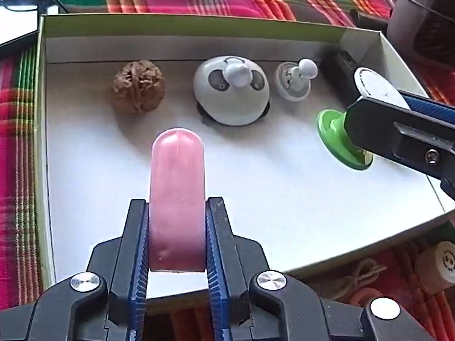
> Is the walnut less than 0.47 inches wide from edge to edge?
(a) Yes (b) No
b
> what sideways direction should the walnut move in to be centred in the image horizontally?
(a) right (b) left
a
